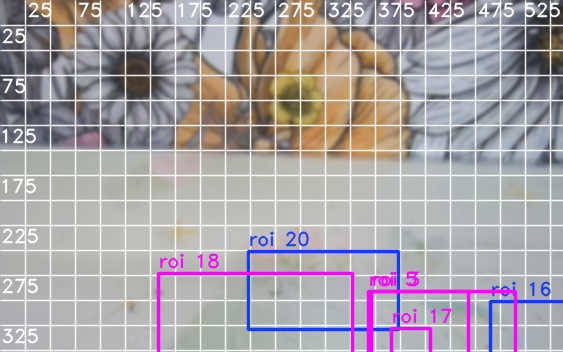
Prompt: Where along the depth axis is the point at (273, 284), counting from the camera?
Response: 29.1cm

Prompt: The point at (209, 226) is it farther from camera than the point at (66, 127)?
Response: nope

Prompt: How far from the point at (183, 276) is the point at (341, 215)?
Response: 15.2cm

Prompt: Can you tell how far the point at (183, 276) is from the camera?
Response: 28.7cm

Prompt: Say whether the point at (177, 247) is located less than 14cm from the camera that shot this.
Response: nope

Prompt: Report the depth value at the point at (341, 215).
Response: 37.0cm

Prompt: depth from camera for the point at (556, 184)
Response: 44.5cm

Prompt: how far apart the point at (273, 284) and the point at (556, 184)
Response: 32.3cm

